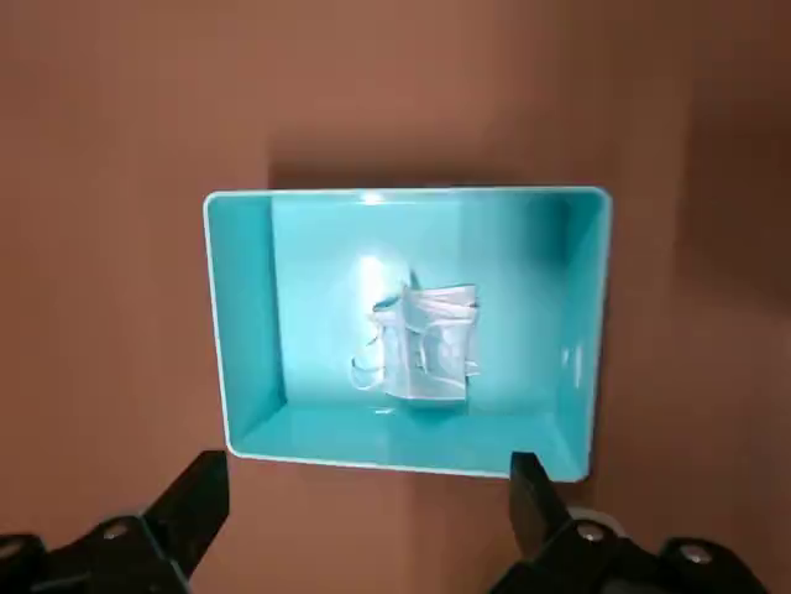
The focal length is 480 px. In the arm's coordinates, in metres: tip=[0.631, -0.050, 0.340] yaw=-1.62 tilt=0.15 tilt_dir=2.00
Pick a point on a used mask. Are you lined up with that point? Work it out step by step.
Used mask: pixel (420, 345)
Going straight down, the gripper lands at: (439, 290)
Offset right in the picture ≈ -0.016 m
Offset up in the picture ≈ -0.052 m
Picture right, in the arm's axes = (cos(yaw), sin(yaw)) = (cos(-1.62), sin(-1.62)) = (-0.049, -0.999)
Picture up, in the arm's axes = (-sin(yaw), cos(yaw)) = (0.999, -0.049)
Move = offset right * picture right + offset up * picture up = -0.016 * (-0.049, -0.999) + (-0.052) * (0.999, -0.049) = (-0.051, 0.019) m
New position = tip + move = (0.631, -0.050) + (-0.051, 0.019) = (0.580, -0.031) m
Length of the move = sqrt((-0.051)^2 + 0.019^2) = 0.054 m
Lined up (within 0.02 m)? 0.054 >= 0.02, so no
